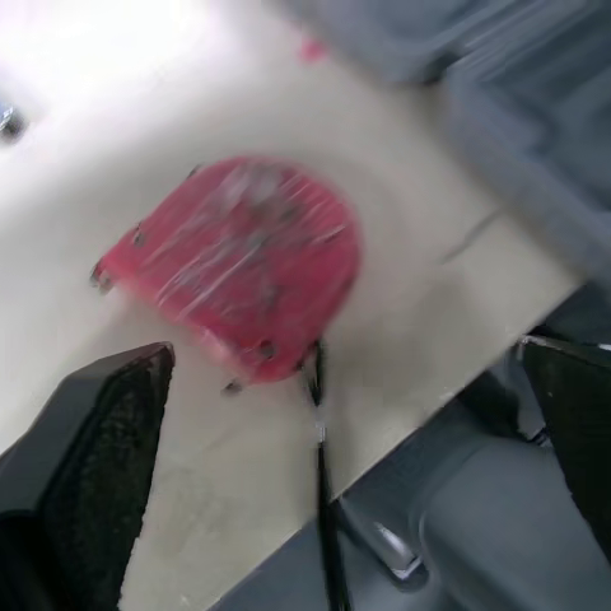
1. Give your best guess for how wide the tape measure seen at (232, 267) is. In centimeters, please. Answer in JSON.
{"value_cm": 5.7}
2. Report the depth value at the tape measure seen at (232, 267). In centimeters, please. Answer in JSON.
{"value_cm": 12.8}
